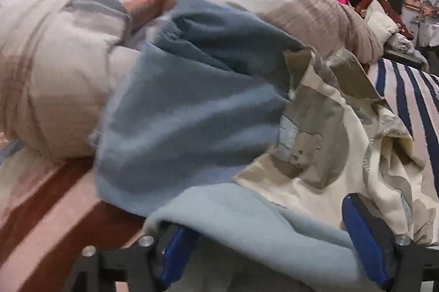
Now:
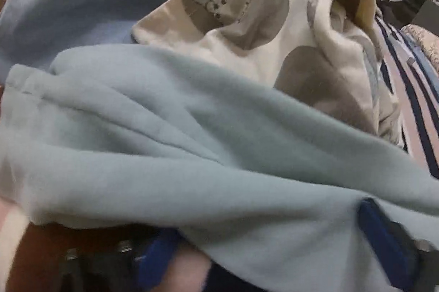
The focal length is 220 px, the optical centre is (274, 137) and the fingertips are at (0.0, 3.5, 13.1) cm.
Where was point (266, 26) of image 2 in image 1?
[334, 168]
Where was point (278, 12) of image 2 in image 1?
[341, 154]
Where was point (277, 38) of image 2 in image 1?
[343, 175]
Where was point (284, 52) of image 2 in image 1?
[349, 189]
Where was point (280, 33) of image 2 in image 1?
[345, 170]
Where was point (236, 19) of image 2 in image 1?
[311, 163]
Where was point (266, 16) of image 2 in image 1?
[333, 160]
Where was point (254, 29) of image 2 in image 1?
[326, 171]
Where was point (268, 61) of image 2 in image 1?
[338, 195]
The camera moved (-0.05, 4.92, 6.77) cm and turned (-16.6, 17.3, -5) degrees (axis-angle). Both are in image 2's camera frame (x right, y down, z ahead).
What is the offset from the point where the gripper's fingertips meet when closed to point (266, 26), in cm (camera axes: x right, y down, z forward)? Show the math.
Same point in image 1: (334, 168)
Lens distortion: too large to triangulate
Depth ≈ 14.4 cm
Right of the camera ≈ -0.6 cm
Down from the camera ≈ -8.0 cm
From the fingertips = (right, down, depth) − fingertips = (-0.6, -8.0, 14.4) − (0.0, 3.5, 13.1) = (-0.6, -11.5, 1.3) cm
Would closing now pinch that exact spot? no
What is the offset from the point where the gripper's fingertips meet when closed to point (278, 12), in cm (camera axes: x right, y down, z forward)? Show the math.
Same point in image 1: (341, 154)
Lens distortion: too large to triangulate
Depth ≈ 14.3 cm
Right of the camera ≈ 0.3 cm
Down from the camera ≈ -9.2 cm
From the fingertips = (right, down, depth) − fingertips = (0.3, -9.2, 14.3) − (0.0, 3.5, 13.1) = (0.3, -12.7, 1.2) cm
Would closing now pinch that exact spot? no
